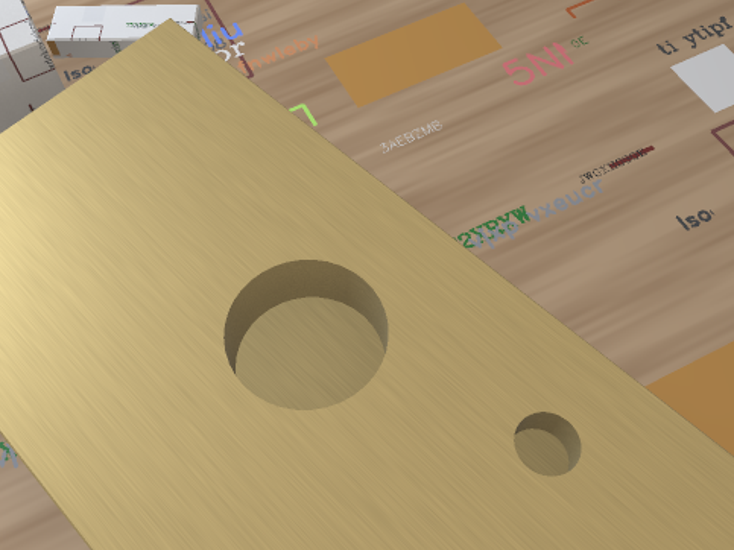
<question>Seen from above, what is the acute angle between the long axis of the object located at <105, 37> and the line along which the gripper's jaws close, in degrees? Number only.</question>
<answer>3</answer>
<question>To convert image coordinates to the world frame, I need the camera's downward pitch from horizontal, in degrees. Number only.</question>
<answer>61</answer>
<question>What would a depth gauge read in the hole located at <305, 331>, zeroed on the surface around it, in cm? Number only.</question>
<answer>2.1</answer>
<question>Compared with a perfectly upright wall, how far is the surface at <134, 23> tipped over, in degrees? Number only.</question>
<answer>90</answer>
